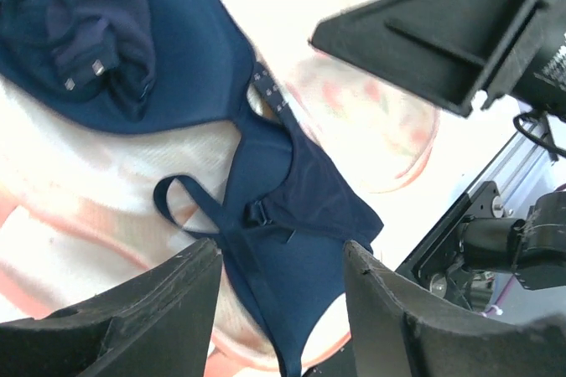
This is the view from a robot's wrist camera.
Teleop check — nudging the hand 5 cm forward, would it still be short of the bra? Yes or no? yes
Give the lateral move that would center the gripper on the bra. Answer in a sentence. The left/right gap between the gripper fingers and the bra measures 7.7 cm left.
